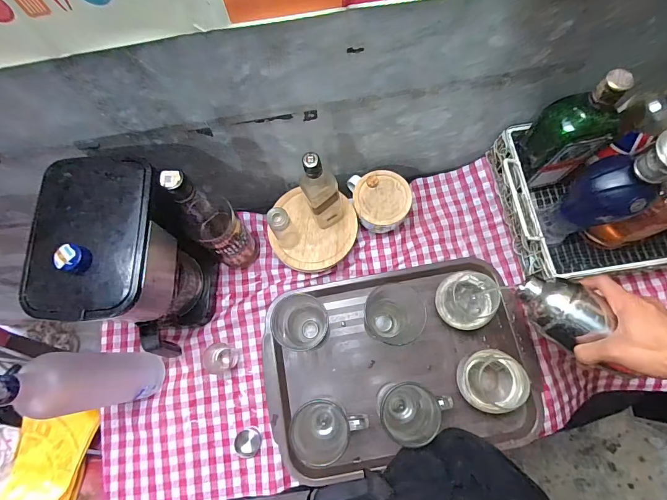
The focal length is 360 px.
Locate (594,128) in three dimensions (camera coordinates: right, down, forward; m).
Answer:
(0.347, -0.162, 0.475)

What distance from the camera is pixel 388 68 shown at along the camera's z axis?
42.8 cm

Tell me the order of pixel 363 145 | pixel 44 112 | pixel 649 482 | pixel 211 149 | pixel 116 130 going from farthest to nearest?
pixel 649 482 → pixel 363 145 → pixel 211 149 → pixel 116 130 → pixel 44 112

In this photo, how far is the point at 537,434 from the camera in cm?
55.5

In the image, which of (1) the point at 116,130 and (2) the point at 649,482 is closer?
(1) the point at 116,130

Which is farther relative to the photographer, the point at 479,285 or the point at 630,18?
the point at 479,285

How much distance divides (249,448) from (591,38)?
73.5 centimetres

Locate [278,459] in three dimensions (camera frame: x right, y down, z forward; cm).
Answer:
(-8.6, 32.6, 55.5)

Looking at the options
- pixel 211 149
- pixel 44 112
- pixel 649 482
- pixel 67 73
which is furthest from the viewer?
pixel 649 482

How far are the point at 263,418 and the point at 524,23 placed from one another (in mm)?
644

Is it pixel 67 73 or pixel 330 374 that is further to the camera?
pixel 330 374

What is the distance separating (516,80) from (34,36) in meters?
0.54

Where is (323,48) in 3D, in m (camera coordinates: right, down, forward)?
(-0.011, -0.218, 0.386)

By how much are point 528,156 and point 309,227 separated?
367 mm

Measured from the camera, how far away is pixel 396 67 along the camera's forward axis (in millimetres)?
426

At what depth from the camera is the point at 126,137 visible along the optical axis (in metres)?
0.46

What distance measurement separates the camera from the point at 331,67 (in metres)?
0.41

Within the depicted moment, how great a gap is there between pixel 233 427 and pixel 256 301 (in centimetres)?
20.5

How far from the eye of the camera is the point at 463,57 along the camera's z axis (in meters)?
0.43

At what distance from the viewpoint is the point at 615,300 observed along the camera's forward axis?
15.36 inches

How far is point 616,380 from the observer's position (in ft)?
2.00

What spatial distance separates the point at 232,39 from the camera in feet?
1.17

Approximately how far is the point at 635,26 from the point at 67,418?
1145 millimetres
